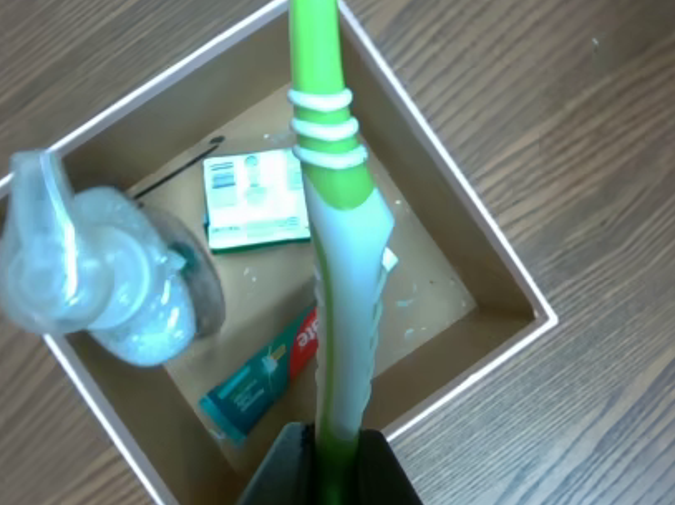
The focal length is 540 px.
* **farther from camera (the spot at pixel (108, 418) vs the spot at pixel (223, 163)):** the spot at pixel (223, 163)
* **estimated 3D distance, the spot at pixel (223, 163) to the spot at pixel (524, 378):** 22.5 centimetres
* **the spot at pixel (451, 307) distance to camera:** 33.5 centimetres
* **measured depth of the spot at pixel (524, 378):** 33.7 centimetres
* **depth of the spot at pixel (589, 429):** 33.8 centimetres
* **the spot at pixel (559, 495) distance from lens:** 33.5 centimetres
